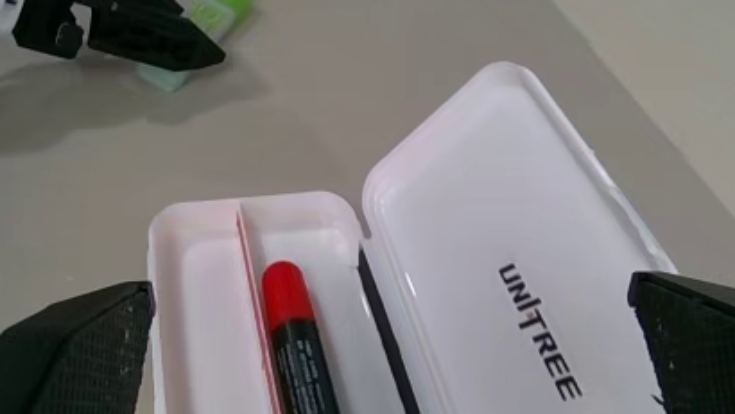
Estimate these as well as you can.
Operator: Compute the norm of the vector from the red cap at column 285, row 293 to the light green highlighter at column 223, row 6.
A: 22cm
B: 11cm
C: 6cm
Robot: A
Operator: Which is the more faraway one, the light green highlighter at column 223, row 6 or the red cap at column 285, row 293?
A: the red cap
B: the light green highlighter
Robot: B
